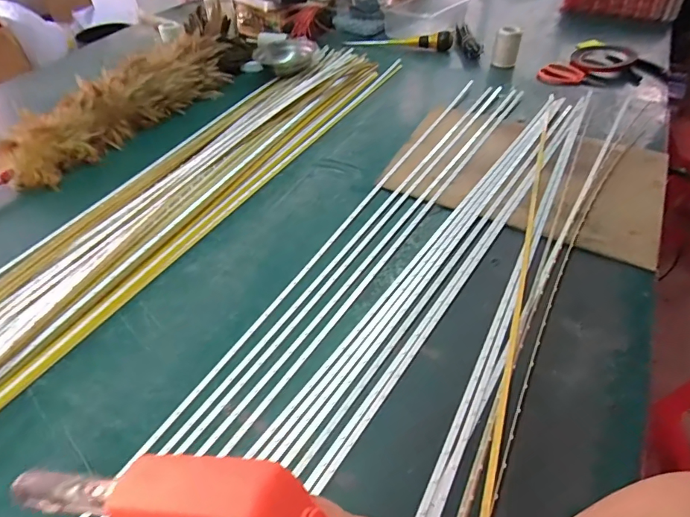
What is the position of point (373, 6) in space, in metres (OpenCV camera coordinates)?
(0.065, -0.575, 0.978)

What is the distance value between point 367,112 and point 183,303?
1.606ft

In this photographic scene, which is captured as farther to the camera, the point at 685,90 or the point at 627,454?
the point at 685,90

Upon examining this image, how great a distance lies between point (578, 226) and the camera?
0.521 meters

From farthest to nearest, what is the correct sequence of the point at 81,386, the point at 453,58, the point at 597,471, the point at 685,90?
the point at 685,90
the point at 453,58
the point at 81,386
the point at 597,471

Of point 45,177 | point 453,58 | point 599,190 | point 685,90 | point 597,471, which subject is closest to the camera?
point 597,471

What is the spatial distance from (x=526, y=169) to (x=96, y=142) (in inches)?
26.09

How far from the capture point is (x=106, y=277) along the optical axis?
49.7cm

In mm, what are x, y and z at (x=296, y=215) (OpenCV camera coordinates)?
(-65, -57, 570)

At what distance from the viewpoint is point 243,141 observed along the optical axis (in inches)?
26.17

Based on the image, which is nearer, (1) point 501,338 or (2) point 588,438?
(2) point 588,438

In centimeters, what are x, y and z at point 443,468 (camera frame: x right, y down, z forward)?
(8.0, 17.0, 34.7)

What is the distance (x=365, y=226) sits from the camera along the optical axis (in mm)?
547

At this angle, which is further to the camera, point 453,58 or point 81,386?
point 453,58

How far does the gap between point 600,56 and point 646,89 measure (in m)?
0.169

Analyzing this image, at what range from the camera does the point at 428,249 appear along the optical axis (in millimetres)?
514

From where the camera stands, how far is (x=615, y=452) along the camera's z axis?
0.348m

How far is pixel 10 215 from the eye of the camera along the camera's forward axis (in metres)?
0.612

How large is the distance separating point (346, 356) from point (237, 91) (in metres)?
0.636

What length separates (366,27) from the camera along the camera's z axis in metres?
1.015

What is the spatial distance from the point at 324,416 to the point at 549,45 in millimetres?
1104

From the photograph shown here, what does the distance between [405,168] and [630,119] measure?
0.377 m

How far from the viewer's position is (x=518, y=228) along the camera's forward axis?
0.537 metres
